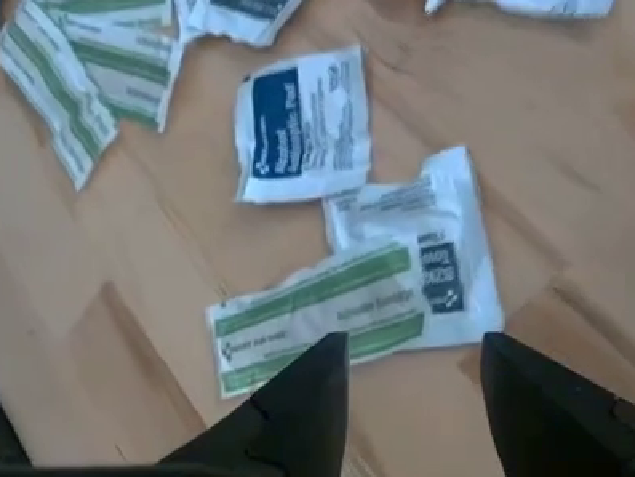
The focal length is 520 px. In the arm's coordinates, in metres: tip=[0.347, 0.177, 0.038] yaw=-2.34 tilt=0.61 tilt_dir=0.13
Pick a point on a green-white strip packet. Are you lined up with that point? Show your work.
Green-white strip packet: at (37, 61)
Going straight down, the gripper lands at: (485, 327)
Error right in the picture ≈ -0.197 m
Error up in the picture ≈ 0.107 m
Picture right, in the arm's axes = (cos(yaw), sin(yaw)) = (cos(-2.34), sin(-2.34)) = (-0.696, -0.718)
Picture up, in the arm's axes = (-sin(yaw), cos(yaw)) = (0.718, -0.696)
Move = error right × picture right + error up × picture up = -0.197 × (-0.696, -0.718) + 0.107 × (0.718, -0.696) = (0.214, 0.067) m
Target = tip + move = (0.347, 0.177) + (0.214, 0.067) = (0.561, 0.244) m
Length of the move = √(0.214² + 0.067²) = 0.224 m
Lined up (within 0.02 m)? 0.224 ≥ 0.02, so no
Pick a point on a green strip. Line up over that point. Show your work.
Green strip: at (379, 268)
Going straight down, the gripper lands at: (485, 327)
Error right in the picture ≈ -0.032 m
Error up in the picture ≈ 0.017 m
Picture right, in the arm's axes = (cos(yaw), sin(yaw)) = (cos(-2.34), sin(-2.34)) = (-0.696, -0.718)
Picture up, in the arm's axes = (-sin(yaw), cos(yaw)) = (0.718, -0.696)
Move = error right × picture right + error up × picture up = -0.032 × (-0.696, -0.718) + 0.017 × (0.718, -0.696) = (0.034, 0.011) m
Target = tip + move = (0.347, 0.177) + (0.034, 0.011) = (0.381, 0.188) m
Length of the move = √(0.034² + 0.011²) = 0.036 m
Lined up to begin with (within 0.02 m)? 0.036 ≥ 0.02, so no
